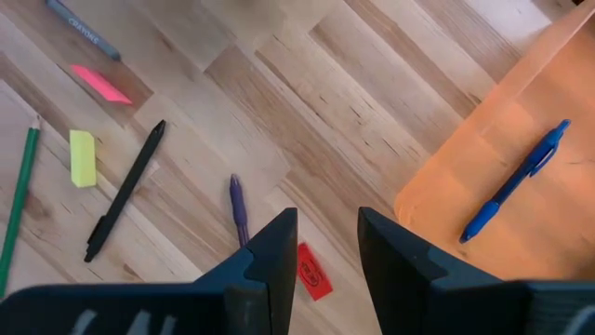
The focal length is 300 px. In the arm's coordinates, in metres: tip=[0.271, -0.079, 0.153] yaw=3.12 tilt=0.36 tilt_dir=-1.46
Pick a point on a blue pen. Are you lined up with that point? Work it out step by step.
Blue pen: pixel (513, 181)
Where the gripper would land: (324, 189)
Offset right in the picture: about 0.169 m
Offset up in the picture: about 0.007 m
Picture right, in the arm's axes = (cos(yaw), sin(yaw)) = (cos(3.12), sin(3.12)) = (-1.000, 0.022)
Picture up, in the arm's axes = (-sin(yaw), cos(yaw)) = (-0.022, -1.000)
Move = offset right * picture right + offset up * picture up = 0.169 * (-1.000, 0.022) + 0.007 * (-0.022, -1.000) = (-0.169, -0.003) m
New position = tip + move = (0.271, -0.079) + (-0.169, -0.003) = (0.102, -0.082) m
Distance to move = sqrt((-0.169)^2 + (-0.003)^2) = 0.169 m
Lined up (within 0.02 m)? 0.169 >= 0.02, so no
